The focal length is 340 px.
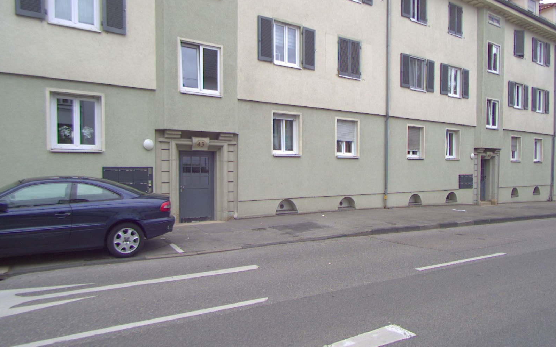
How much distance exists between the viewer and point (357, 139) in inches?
546

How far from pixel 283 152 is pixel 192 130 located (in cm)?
328

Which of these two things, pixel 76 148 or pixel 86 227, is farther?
pixel 76 148

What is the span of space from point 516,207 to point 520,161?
7223 mm

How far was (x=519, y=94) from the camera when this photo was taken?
2087cm

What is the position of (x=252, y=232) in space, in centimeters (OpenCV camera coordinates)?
(-64, 139, 831)

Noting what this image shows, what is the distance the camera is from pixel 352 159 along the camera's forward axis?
13.7 meters

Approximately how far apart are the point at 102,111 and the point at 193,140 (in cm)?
249

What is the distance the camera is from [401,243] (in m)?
7.69

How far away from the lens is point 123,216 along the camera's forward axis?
6.28 metres

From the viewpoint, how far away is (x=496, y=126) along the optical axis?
63.1 ft

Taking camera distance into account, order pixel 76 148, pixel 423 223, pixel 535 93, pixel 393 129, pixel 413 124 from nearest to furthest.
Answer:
pixel 76 148 → pixel 423 223 → pixel 393 129 → pixel 413 124 → pixel 535 93

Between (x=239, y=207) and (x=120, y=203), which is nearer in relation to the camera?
(x=120, y=203)

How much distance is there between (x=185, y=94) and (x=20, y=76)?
3.87 m

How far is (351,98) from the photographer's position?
13.6 m

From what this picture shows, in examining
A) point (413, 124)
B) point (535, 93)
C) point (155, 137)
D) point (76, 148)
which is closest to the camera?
point (76, 148)

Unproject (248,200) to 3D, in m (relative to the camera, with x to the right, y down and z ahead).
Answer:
(-0.97, 0.86, 11.21)

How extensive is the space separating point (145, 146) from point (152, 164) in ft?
1.70

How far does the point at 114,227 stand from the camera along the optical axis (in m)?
6.07

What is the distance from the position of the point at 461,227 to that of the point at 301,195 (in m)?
5.14

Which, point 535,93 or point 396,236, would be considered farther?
point 535,93

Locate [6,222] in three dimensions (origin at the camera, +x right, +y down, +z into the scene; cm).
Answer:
(-424, 73, 522)

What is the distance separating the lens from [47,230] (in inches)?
214
